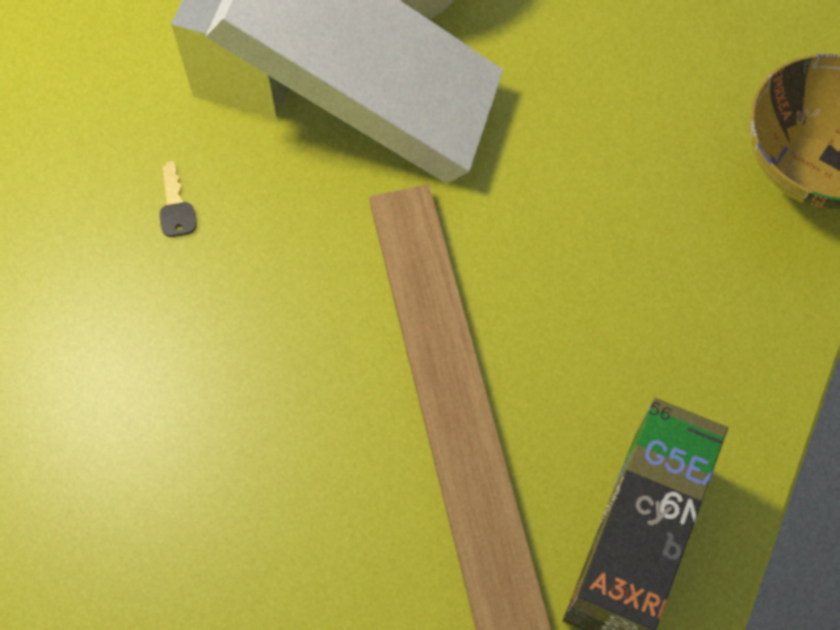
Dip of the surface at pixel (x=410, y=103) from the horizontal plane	33°
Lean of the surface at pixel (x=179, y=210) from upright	89°
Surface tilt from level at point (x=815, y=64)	78°
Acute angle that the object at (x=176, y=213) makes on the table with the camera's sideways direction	79°
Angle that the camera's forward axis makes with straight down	24°
